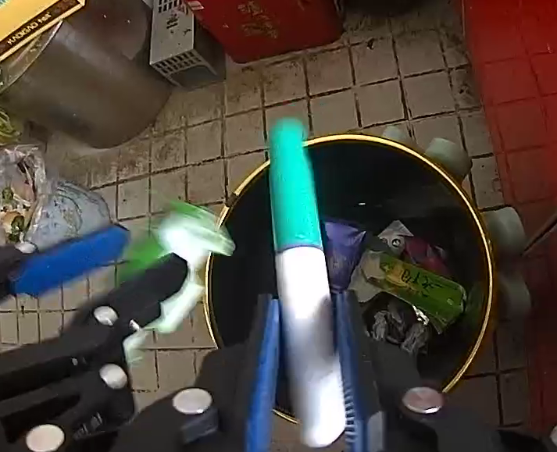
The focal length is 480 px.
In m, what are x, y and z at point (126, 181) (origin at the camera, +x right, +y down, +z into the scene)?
(-0.365, -0.103, 1.116)

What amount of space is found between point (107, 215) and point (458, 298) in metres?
0.87

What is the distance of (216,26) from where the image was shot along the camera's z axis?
2.979 feet

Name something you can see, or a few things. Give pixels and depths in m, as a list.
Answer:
- bin (476, 229): 0.344 m
- teal-and-white tube (301, 260): 0.135 m

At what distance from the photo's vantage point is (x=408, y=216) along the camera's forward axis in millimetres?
580

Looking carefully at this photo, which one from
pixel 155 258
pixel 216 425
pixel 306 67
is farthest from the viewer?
pixel 306 67

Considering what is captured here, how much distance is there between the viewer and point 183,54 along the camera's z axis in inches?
37.21

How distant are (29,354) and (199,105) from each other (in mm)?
1005

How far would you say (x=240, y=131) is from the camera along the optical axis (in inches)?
40.50

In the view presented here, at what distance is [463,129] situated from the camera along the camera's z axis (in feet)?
2.80

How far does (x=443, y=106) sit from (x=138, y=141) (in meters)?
0.71

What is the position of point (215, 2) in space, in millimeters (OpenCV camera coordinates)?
(-124, -415, 829)

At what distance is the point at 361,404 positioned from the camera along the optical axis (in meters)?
0.08

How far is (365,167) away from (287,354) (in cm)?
34.7

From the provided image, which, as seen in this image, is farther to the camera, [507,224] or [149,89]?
[149,89]

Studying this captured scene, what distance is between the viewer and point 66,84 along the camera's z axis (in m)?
0.87

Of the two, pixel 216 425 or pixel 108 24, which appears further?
pixel 108 24

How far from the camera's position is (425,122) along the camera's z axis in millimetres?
886
